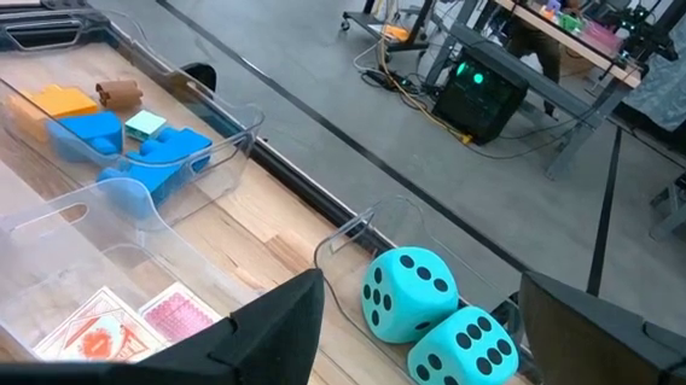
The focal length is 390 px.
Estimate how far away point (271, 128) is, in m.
2.087
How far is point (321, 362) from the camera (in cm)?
39.6
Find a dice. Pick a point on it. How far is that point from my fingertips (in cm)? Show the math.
Where the fingertips would meet: pixel (424, 285), depth ≈ 10.9 cm
Dice: pixel (408, 297), depth ≈ 39.2 cm
Forward = object depth - fingertip depth = 39.2 - 10.9 = 28.3 cm
Right of the fingertips ≈ 1.2 cm
Down from the fingertips ≈ 6.0 cm
Total distance = √(forward² + right² + down²) = √(28.3² + 1.2² + 6.0²) = 29.0 cm
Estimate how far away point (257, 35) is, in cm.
275.1
